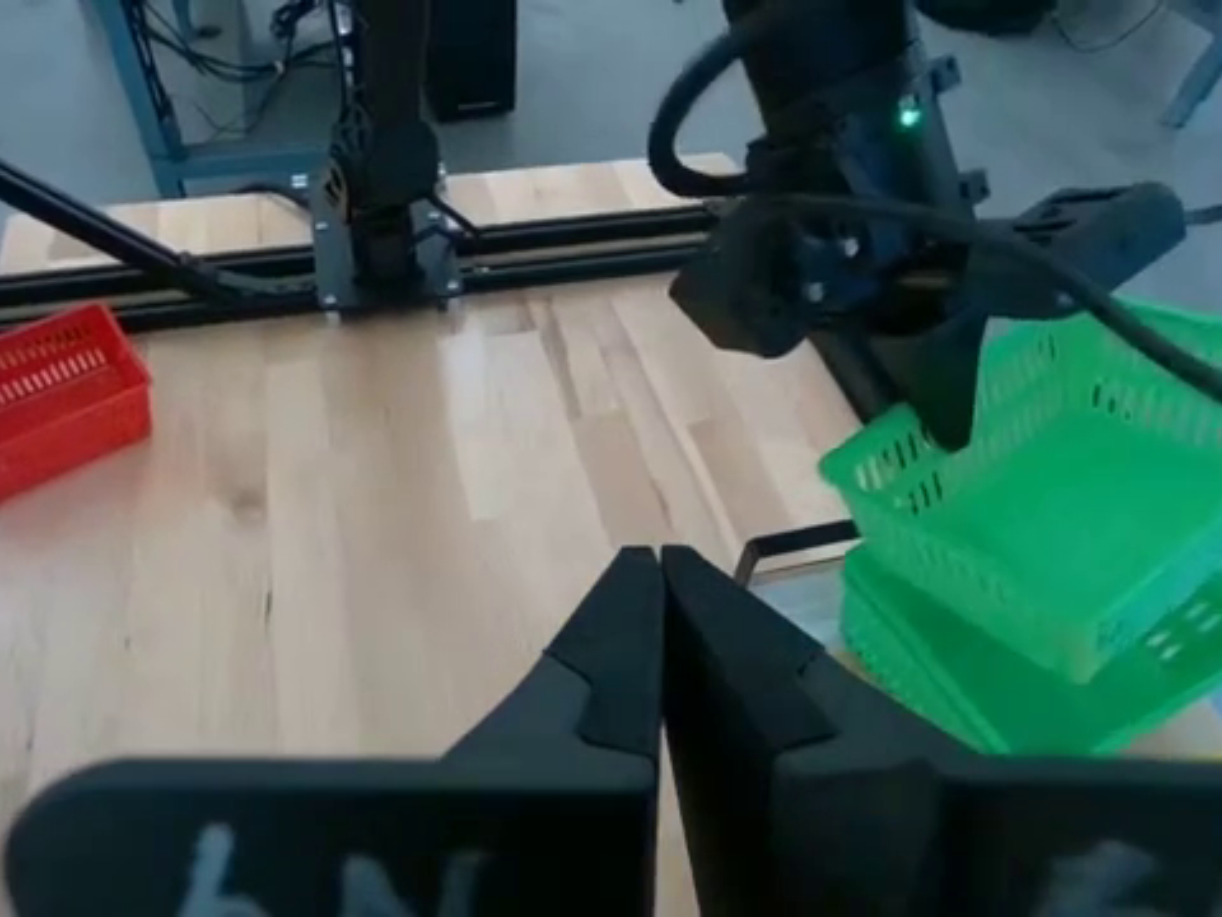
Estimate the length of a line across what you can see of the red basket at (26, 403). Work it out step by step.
True size ≈ 12.0 cm
Opposite edges: (0, 334), (52, 478)
Size in pixels = √((52 − 0)² + (478 − 334)²) = 153 px
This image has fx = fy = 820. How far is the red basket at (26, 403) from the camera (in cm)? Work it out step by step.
Depth = focal length × true size ÷ size in pixels = 820 × 12.0 ÷ 153 = 64.3 cm
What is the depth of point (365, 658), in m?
0.53
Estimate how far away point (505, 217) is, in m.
0.84
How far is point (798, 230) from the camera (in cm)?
28.4
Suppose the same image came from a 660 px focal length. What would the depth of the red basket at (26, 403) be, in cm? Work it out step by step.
Depth = focal length × true size ÷ size in pixels = 660 × 12.0 ÷ 153 = 51.8 cm
